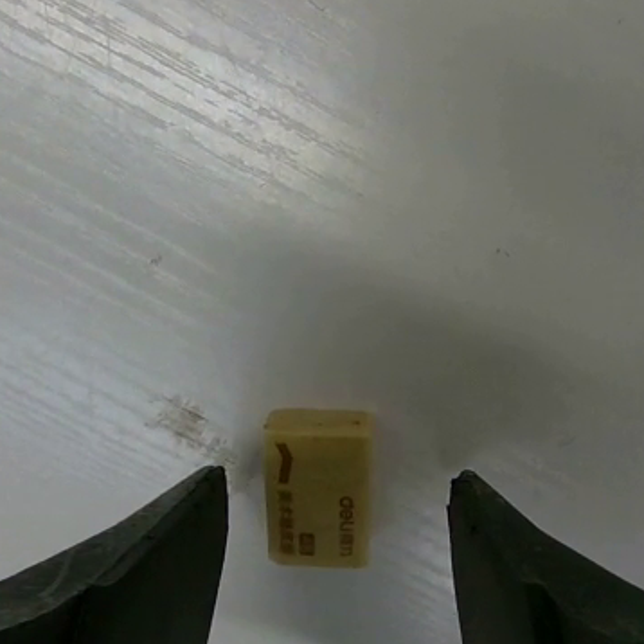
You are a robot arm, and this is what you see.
What is the real-world size of the tan eraser at its longest?
=> Approx. 3.4 centimetres
For this image, determine the depth of the tan eraser.
=> Approx. 14.6 centimetres
For a two-finger grasp, how wide is the tan eraser?
=> Approx. 2.2 centimetres
